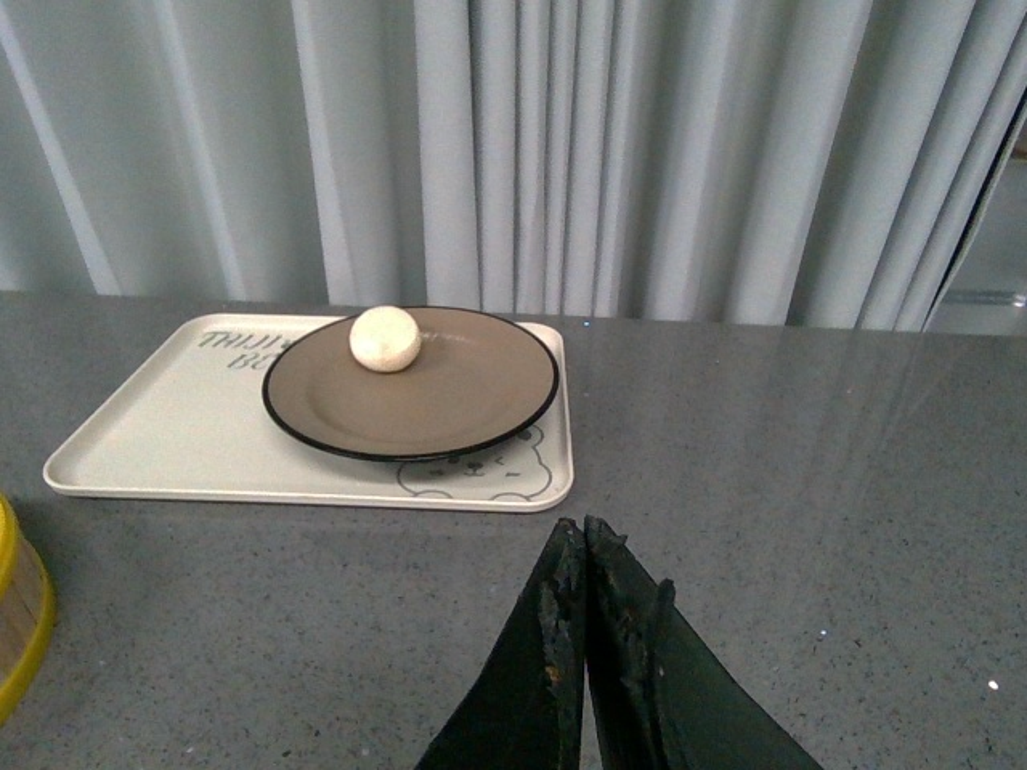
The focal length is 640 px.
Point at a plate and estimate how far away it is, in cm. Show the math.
Position in the image: (483, 377)
Edges: (263, 384), (557, 384)
Size in the image = 557 - 263 = 294 px
True size ≈ 22.4 cm
Depth = focal length · true size / size in the image = 640 · 22.4 / 294 = 48.8 cm
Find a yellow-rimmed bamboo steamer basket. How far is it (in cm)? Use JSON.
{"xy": [26, 592], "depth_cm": 33.3}
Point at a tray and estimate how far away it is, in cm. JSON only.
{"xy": [186, 432], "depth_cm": 50.6}
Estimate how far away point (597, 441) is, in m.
0.51
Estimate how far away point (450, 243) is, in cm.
65.3
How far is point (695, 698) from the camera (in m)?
0.06
